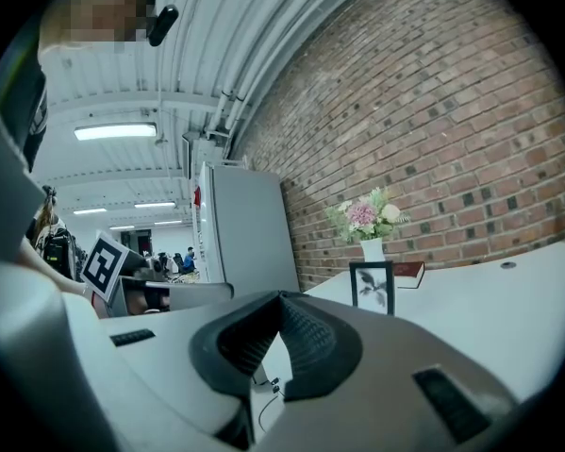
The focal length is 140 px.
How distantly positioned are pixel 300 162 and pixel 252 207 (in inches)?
18.25

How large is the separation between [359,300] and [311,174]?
76.3 cm

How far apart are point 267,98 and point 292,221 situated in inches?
52.56

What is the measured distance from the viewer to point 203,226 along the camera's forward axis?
2.864ft

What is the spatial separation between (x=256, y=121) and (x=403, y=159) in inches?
62.23

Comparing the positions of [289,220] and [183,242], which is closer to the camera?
[289,220]

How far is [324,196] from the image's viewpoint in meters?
0.82

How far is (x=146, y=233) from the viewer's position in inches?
131.19

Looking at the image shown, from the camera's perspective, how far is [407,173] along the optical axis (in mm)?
453

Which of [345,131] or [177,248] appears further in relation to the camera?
[177,248]

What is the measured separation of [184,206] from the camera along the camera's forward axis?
11.785 feet

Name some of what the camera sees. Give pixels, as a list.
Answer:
- dark red book (408,274)

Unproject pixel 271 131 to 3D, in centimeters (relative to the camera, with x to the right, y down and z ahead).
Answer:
(-10.4, -90.1, 118.8)

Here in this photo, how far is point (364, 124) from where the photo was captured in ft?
1.79

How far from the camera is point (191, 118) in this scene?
153.2 cm

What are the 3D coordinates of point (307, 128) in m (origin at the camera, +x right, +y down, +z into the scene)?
(0.174, -0.665, 0.844)

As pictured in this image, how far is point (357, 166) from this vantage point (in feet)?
2.05
